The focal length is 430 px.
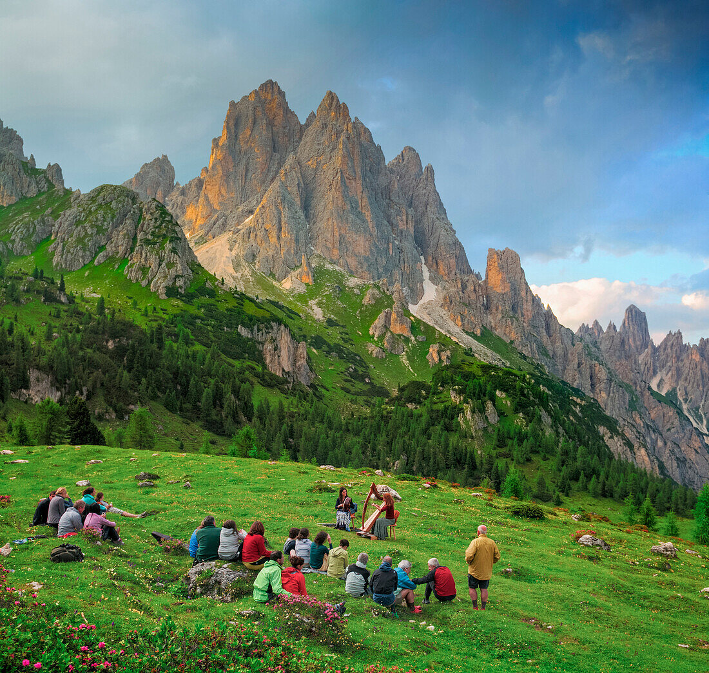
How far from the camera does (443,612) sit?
20875 mm

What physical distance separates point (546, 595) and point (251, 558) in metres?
16.9

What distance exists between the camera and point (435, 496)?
162 ft

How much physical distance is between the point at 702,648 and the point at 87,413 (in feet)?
287

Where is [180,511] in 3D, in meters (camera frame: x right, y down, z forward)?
(-13.55, 13.58, 33.78)

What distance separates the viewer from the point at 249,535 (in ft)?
71.9

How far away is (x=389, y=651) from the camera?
653 inches

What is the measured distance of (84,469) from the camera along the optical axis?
47625 millimetres

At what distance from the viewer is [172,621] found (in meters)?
15.4

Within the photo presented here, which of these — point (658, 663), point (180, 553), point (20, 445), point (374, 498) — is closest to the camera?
point (658, 663)

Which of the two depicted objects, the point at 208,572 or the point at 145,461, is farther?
the point at 145,461

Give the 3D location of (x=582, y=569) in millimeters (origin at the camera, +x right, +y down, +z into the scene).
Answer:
(16247, 16590, 30906)

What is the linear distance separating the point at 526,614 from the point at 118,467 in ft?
147

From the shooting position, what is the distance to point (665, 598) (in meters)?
26.8

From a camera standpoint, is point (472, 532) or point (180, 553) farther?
point (472, 532)

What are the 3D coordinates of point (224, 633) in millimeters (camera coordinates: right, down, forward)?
(-4417, 10104, 14781)

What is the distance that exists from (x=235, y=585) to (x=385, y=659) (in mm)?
7739

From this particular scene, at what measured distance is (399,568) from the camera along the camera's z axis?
2202 cm

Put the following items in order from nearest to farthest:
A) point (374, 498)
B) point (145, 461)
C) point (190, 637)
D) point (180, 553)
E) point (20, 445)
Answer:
1. point (190, 637)
2. point (180, 553)
3. point (374, 498)
4. point (145, 461)
5. point (20, 445)

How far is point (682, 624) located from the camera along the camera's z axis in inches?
915

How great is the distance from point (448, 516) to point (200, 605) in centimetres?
2716

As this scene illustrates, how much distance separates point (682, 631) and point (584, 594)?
4674mm

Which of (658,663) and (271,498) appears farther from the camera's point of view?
(271,498)
